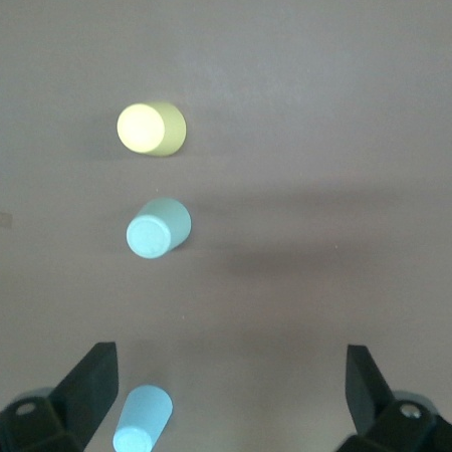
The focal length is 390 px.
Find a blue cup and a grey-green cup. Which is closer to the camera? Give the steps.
Blue cup: pixel (142, 419), depth ≈ 55.6 cm
Grey-green cup: pixel (158, 228), depth ≈ 48.0 cm
Comparison: 48.0 < 55.6
Closer: grey-green cup
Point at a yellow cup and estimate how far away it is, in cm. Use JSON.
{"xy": [151, 129], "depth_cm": 45.8}
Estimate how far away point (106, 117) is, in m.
0.536
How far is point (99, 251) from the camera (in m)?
0.574
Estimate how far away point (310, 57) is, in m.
0.516
